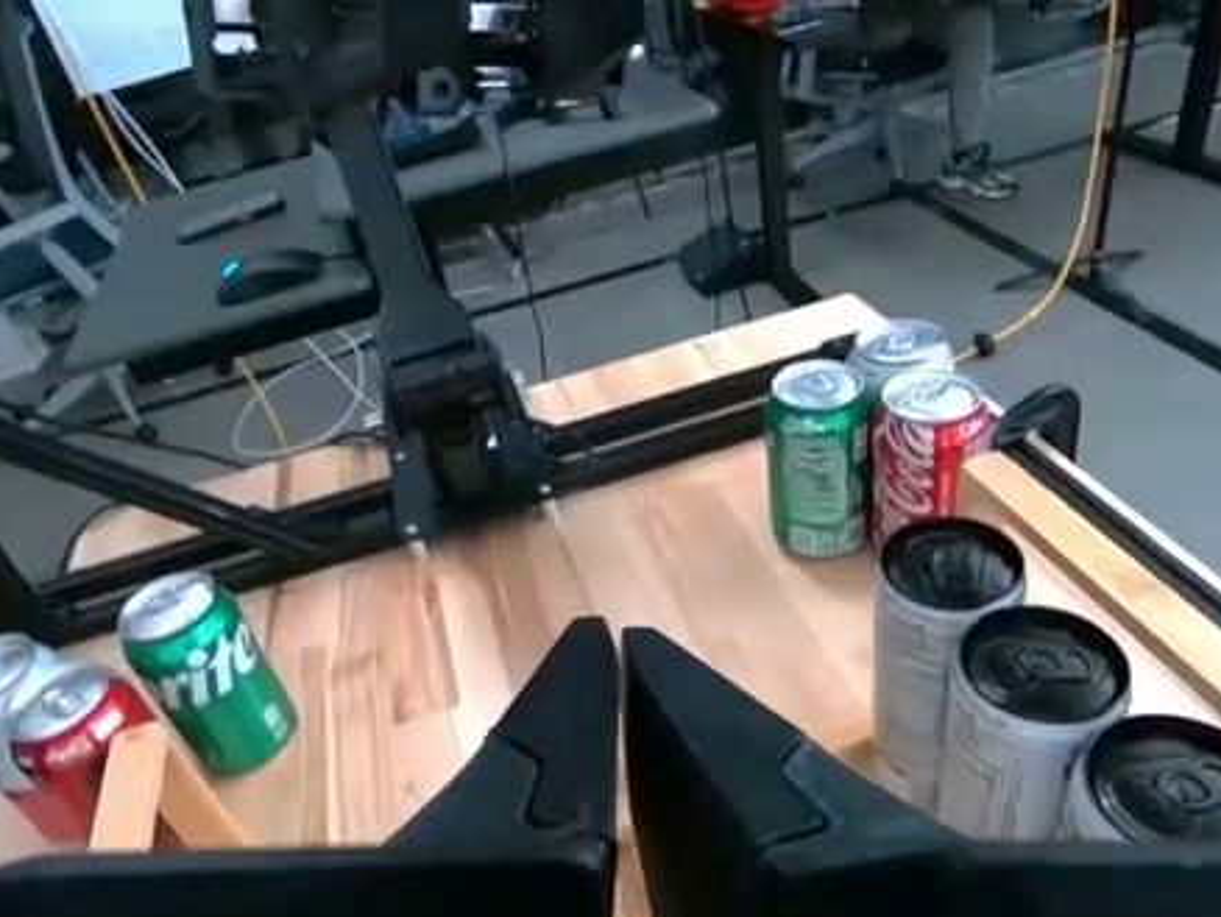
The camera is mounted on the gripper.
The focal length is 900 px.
Q1. Is the right half of the image free of the green can at x=188, y=639?
A1. yes

Q2. If the green can at x=188, y=639 got shoved away from the dark-topped can at x=1175, y=781, would it move to the right from the camera's view?
A2. no

Q3. If the lens is focused on the dark-topped can at x=1175, y=781, should I tell the photographer to turn the focus nearer or farther to sharpen the red can at x=932, y=427?
A3. farther

